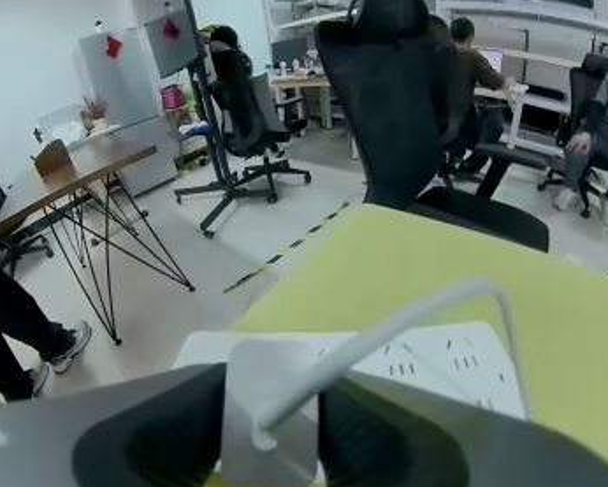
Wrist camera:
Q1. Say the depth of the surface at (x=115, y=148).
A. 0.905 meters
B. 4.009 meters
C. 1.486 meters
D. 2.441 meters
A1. A

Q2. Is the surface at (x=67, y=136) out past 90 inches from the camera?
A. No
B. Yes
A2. A

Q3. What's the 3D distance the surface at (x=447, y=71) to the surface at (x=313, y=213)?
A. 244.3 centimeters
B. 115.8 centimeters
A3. B

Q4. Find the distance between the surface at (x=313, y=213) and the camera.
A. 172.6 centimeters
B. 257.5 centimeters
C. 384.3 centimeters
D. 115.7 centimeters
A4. A

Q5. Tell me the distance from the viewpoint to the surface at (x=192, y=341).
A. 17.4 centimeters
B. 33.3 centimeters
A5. A

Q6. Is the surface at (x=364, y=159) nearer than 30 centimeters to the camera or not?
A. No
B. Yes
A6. A

